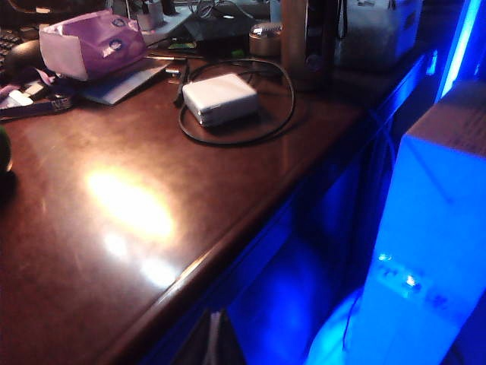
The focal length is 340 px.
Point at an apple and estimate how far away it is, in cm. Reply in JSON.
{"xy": [4, 151], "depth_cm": 34.8}
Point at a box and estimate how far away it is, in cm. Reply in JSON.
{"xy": [448, 229], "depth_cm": 33.7}
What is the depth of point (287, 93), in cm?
48.7
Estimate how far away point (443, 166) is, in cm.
30.9
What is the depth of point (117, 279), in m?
0.253
